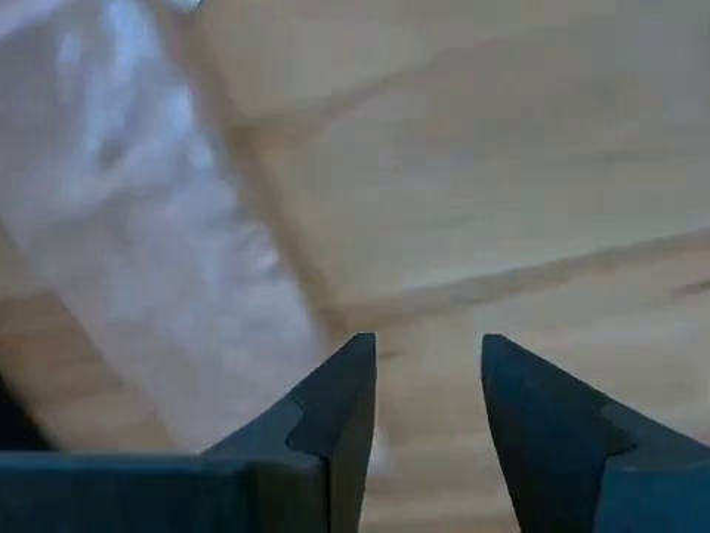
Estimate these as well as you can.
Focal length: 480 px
**Question:** how far the surface at (x=479, y=299) from the surface at (x=52, y=159)
A rough figure will do. Write numbers in words.
**Answer:** one hundred ninety-eight millimetres

**Question:** How far apart are the surface at (x=92, y=373) and the surface at (x=673, y=219) in real space, point to point? A rough figure will do. Write numbers in words.
**Answer:** two hundred ninety-eight millimetres

**Question:** From where the camera is, is the surface at (x=673, y=219) the more distant one compared to the surface at (x=479, y=299)? (yes/no)
**Answer:** no

**Question:** I need the actual distance from the surface at (x=141, y=125) to the surface at (x=80, y=409), not the on-screen one. A rough figure will do. Write numbers in words.
**Answer:** one hundred eighty-seven millimetres

**Question:** From this vantage point, how far off is the surface at (x=80, y=409)? A rough figure will do. Write numbers in words.
**Answer:** two hundred ninety-three millimetres

**Question:** Which one is more distant from the lens: the surface at (x=141, y=125) or the surface at (x=139, y=307)?
**Answer:** the surface at (x=139, y=307)

**Question:** Please compare the surface at (x=52, y=159) and the surface at (x=92, y=373) and say which is nearer to the camera.
**Answer:** the surface at (x=52, y=159)

